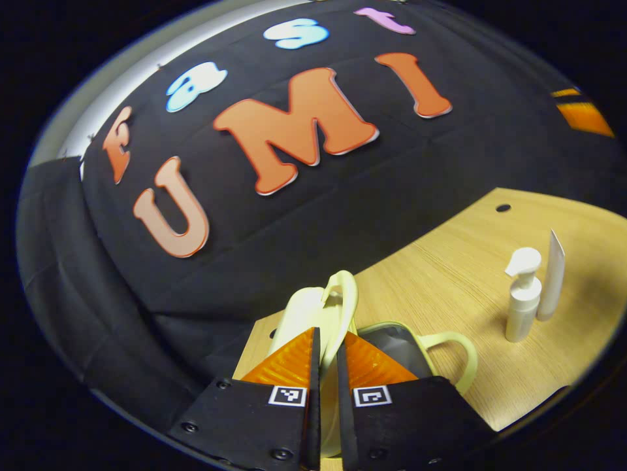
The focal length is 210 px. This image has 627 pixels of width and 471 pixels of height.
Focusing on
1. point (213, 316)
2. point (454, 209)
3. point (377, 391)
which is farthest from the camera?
point (213, 316)

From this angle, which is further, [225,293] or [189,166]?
[225,293]

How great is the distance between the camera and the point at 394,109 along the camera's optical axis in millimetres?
451

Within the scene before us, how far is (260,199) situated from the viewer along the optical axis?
536 millimetres

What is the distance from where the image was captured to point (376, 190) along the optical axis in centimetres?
54.9

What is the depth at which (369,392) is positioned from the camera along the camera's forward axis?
0.059m

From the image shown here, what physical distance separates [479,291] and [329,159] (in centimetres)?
50.0

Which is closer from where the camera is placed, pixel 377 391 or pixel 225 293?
pixel 377 391

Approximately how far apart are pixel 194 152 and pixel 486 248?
817mm

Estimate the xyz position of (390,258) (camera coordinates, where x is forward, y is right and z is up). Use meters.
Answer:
(0.633, 0.250, -0.085)

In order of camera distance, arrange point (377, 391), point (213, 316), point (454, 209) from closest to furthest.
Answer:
point (377, 391)
point (454, 209)
point (213, 316)

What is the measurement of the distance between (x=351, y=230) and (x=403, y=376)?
0.537 m

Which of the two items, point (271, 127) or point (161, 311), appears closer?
point (271, 127)

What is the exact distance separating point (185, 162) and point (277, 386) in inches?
24.07

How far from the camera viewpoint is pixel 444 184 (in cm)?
54.9

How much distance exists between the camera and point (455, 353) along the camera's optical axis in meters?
0.230

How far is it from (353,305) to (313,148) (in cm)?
47.1

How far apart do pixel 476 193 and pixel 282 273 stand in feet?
2.487

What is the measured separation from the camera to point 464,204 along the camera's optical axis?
0.585m

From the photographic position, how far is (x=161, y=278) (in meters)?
0.597

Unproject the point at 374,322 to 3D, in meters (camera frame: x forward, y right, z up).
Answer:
(0.433, 0.141, -0.232)

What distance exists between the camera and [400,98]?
1.422ft

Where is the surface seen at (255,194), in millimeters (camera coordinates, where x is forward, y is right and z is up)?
(528, -157, 123)
